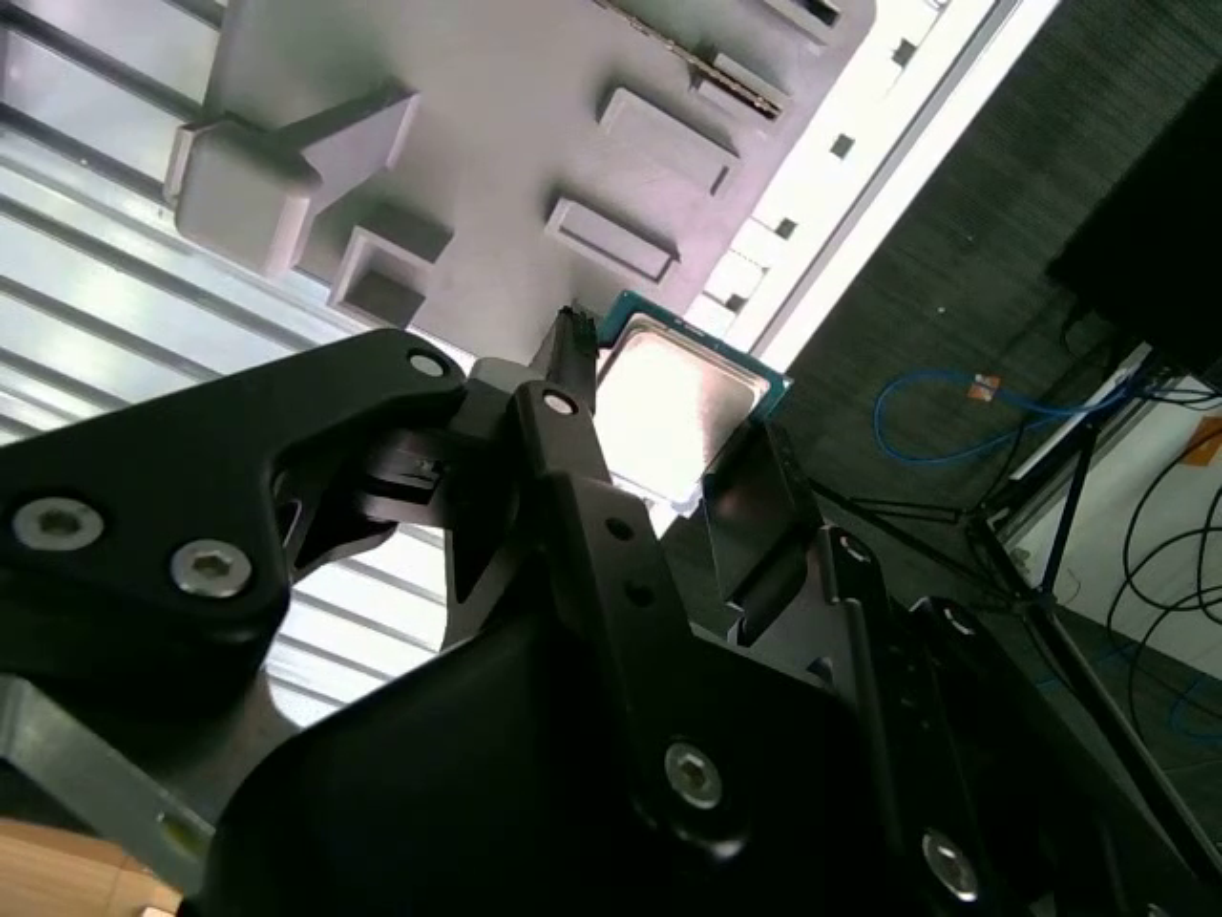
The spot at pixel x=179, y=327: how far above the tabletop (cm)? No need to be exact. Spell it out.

zero centimetres

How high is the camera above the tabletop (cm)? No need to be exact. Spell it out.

thirty-three centimetres

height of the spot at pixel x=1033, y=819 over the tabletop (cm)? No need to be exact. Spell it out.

twenty-seven centimetres

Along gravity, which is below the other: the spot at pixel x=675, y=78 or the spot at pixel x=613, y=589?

the spot at pixel x=675, y=78

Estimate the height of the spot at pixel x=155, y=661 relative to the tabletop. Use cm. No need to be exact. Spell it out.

twenty-nine centimetres

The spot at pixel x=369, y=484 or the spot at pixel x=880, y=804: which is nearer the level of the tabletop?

the spot at pixel x=369, y=484

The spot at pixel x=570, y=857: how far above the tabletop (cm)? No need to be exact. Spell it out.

twenty-nine centimetres

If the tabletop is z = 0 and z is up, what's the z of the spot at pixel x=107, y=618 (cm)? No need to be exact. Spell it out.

twenty-nine centimetres

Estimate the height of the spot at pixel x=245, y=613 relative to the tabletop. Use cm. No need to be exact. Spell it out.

twenty-eight centimetres

